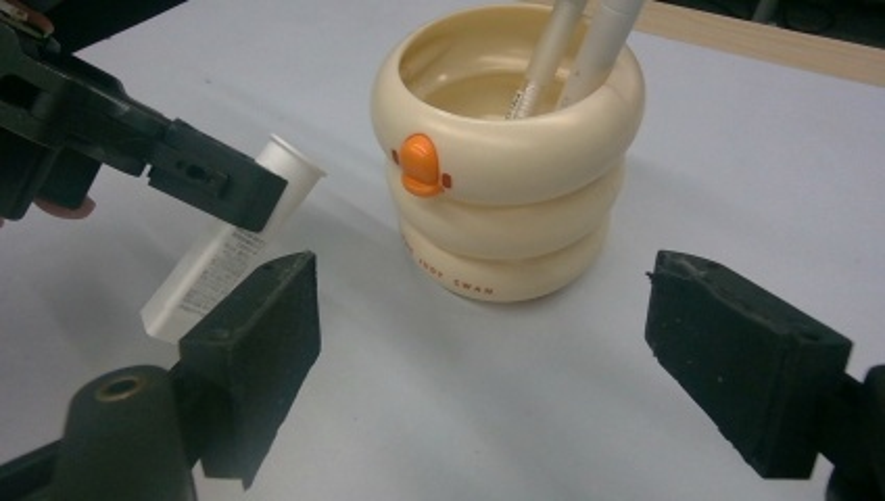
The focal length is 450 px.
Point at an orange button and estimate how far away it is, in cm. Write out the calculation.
Location: (418, 161)
Edges: (415, 134), (422, 194)
Size in pixels = sqrt((422 - 415)**2 + (194 - 134)**2) = 60 px
Physical size ~ 2.0 cm
Distance = focal length * physical size / size in pixels = 450 * 2.0 / 60 = 15.0 cm
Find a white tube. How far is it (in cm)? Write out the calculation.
Location: (600, 44)
Edges: (583, 45), (615, 61)
Size in pixels = sqrt((615 - 583)**2 + (61 - 45)**2) = 36 px
Physical size ~ 1.2 cm
Distance = focal length * physical size / size in pixels = 450 * 1.2 / 36 = 15.0 cm
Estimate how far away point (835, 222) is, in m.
0.223
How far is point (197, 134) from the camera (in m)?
0.149
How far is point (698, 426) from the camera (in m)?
0.172
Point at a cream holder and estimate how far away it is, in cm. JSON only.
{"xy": [506, 184], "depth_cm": 14.6}
